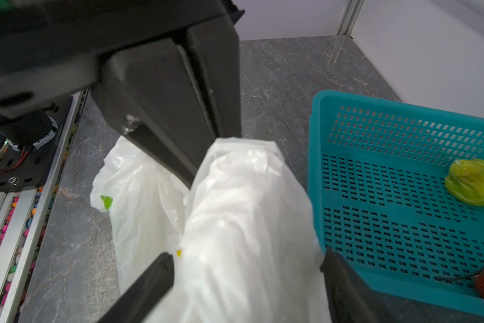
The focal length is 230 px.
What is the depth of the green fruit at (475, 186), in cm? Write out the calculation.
True size ~ 6.9 cm
Edge pixels: (470, 204), (483, 160)
Apparent size = sqrt((483 - 470)**2 + (204 - 160)**2) = 46 px
Distance = focal length * true size / apparent size = 230 * 6.9 / 46 = 34.5 cm
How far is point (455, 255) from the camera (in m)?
0.335
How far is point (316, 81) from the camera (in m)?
0.563
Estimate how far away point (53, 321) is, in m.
0.266
